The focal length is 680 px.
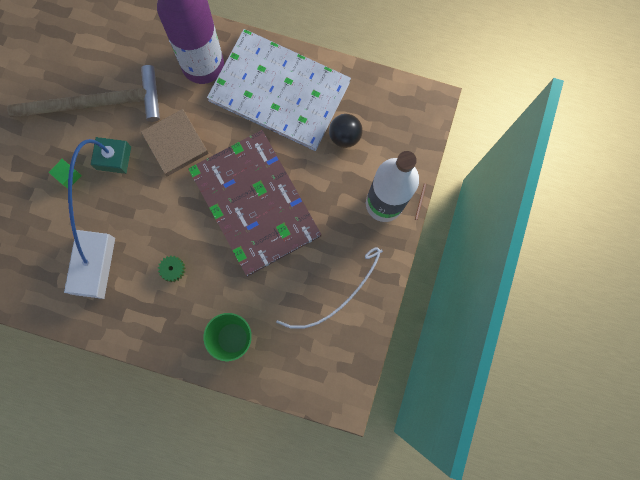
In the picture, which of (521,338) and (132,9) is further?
(521,338)

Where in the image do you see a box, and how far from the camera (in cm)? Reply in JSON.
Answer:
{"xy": [174, 142], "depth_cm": 135.1}

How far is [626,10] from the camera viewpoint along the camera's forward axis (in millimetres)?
2106

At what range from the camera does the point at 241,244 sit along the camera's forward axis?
1.320 metres

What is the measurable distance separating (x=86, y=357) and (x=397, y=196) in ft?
3.731

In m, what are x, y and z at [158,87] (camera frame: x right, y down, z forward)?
(-0.329, -0.310, 1.394)

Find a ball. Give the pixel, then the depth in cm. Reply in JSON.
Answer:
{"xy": [345, 130], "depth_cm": 131.9}

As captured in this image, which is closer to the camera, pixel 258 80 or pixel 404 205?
pixel 404 205

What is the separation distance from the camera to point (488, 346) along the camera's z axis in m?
1.189

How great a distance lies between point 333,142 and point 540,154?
391 millimetres

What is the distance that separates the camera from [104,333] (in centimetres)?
130.7

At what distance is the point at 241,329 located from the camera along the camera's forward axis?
1310mm

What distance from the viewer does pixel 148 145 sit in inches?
53.11

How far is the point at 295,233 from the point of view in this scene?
52.20 inches

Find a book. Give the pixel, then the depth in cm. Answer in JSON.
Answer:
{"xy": [254, 202], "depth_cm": 133.5}

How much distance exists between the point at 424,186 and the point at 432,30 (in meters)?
0.900

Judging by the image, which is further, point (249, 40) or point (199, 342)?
point (249, 40)

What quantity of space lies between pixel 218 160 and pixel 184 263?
21.3 cm

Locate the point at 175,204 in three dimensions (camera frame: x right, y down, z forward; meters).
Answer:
(-0.286, -0.070, 1.353)

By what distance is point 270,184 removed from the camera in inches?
52.81
